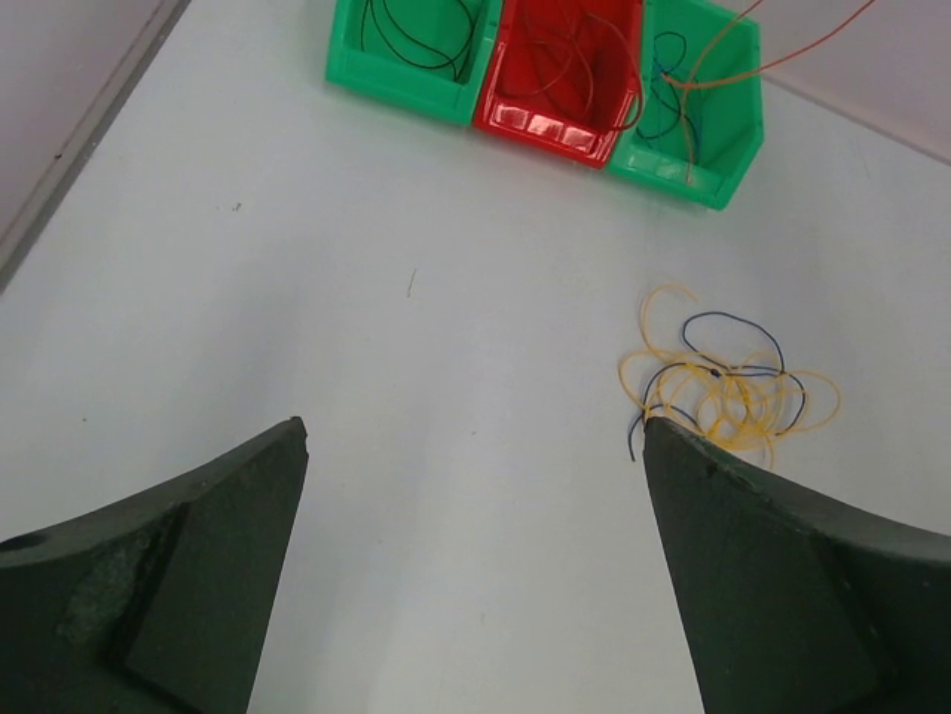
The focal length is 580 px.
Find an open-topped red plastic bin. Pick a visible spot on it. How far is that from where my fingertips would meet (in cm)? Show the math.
Where the fingertips would meet: pixel (473, 431), depth ≈ 14.9 cm
Open-topped red plastic bin: pixel (559, 89), depth ≈ 54.7 cm
Forward = object depth − fingertip depth = 54.7 − 14.9 = 39.8 cm
Right of the fingertips ≈ 7.7 cm
Down from the fingertips ≈ -27.5 cm
Distance = √(forward² + right² + down²) = √(39.8² + 7.7² + (-27.5)²) = 49.0 cm
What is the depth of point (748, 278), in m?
0.539
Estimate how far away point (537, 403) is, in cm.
44.3
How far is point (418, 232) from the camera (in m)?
0.462
